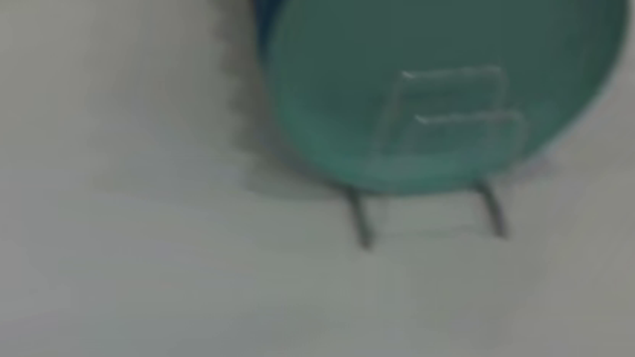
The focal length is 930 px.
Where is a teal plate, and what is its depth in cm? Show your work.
Pixel: (440, 31)
Opposite edges: (264, 51), (620, 51)
Size in pixels = 620 − 264 = 356 px
Real size ≈ 19.0 cm
Distance from the camera = focal length × real size / size in pixels = 930 × 19.0 / 356 = 49.6 cm
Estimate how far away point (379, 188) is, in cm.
55.4
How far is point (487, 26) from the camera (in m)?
0.49
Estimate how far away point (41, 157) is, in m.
0.60
